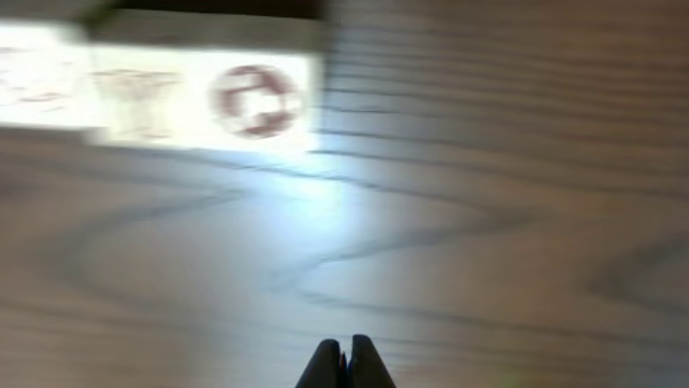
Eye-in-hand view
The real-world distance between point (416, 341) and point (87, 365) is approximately 16.9 centimetres.
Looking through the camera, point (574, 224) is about 18.4 centimetres away.
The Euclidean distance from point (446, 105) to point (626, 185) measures 7.5 centimetres.
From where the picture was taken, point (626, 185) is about 17.3 centimetres away.
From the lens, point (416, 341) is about 22.6 centimetres away.
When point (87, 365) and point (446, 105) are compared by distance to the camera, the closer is point (446, 105).
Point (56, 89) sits 12.3 centimetres from the camera.
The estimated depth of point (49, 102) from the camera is 12.6 centimetres.
